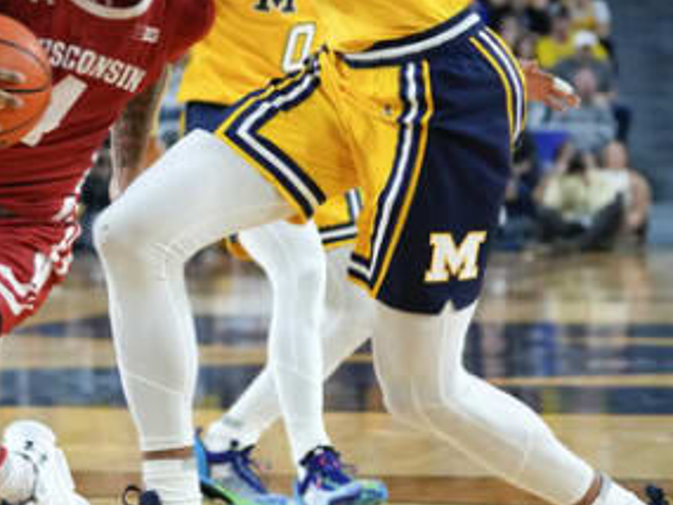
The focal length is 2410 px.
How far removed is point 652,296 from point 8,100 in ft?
31.5

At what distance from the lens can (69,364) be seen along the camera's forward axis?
10.2m

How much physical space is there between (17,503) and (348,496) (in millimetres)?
965

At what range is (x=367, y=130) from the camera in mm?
5092

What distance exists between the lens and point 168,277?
516cm

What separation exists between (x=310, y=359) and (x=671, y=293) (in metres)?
8.00

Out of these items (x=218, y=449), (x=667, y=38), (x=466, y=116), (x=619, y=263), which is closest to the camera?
(x=466, y=116)

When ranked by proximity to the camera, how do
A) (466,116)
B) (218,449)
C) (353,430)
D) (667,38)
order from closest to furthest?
1. (466,116)
2. (218,449)
3. (353,430)
4. (667,38)

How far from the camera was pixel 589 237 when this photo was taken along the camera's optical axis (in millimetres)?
18566

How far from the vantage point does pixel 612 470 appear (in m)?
6.96

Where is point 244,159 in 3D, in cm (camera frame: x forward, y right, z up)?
(528, -20, 20)

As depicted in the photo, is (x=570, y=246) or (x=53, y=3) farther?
(x=570, y=246)

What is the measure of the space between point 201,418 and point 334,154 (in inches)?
121

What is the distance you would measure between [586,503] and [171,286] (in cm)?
99

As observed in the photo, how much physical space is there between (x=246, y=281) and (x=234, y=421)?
8995 millimetres

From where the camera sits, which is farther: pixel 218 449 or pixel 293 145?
pixel 218 449

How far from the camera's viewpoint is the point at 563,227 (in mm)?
18628

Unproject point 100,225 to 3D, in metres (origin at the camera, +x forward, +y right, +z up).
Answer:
(5.16, -0.51, 0.06)

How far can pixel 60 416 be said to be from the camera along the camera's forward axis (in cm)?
834

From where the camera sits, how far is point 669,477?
269 inches

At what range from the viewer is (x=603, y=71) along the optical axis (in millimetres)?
19160

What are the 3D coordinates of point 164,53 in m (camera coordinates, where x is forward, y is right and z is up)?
(5.42, -0.39, 0.45)
